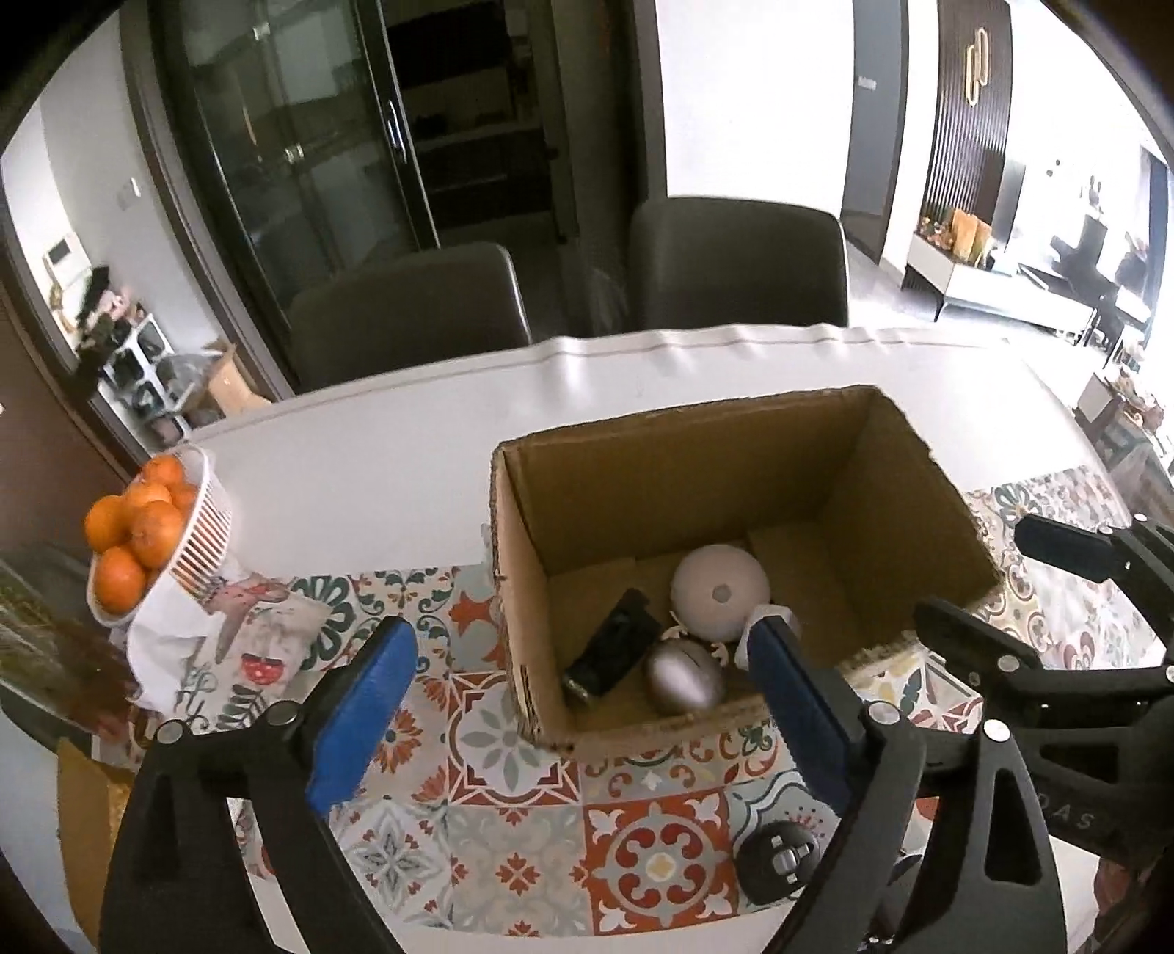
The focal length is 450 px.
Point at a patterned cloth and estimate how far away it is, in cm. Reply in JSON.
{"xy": [467, 829], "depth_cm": 23.8}
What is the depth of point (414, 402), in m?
0.50
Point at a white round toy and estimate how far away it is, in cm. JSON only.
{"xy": [719, 584], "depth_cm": 28.7}
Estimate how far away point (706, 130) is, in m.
0.89
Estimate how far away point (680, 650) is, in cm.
27.2
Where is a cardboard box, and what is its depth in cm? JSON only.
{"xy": [825, 485], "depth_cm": 30.0}
